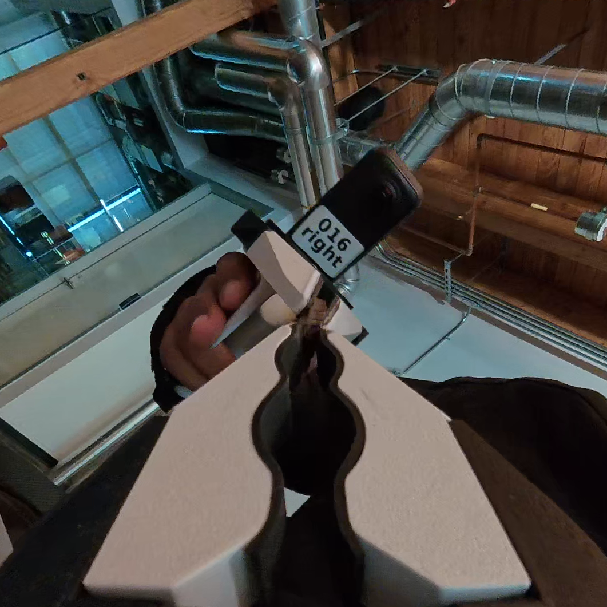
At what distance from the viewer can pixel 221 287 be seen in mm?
221

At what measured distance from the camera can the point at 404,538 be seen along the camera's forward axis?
0.215ft

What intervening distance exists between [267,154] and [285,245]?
4084 mm

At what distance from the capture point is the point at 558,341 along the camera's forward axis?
2.780 meters

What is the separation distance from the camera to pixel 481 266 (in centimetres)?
355.4

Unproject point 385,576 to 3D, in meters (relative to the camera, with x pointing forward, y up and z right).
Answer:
(0.063, -0.041, 0.012)

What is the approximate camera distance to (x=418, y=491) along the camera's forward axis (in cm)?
7.4

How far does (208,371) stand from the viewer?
24.5 centimetres

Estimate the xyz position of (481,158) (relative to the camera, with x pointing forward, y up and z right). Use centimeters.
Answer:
(329.2, 94.5, 121.4)

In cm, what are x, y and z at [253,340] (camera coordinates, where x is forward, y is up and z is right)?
(23.9, -2.1, -2.5)

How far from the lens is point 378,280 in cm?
371.2

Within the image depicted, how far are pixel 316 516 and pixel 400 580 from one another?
0.294 m

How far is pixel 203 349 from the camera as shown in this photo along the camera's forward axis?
0.796 ft

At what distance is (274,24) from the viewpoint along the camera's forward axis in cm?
349.4
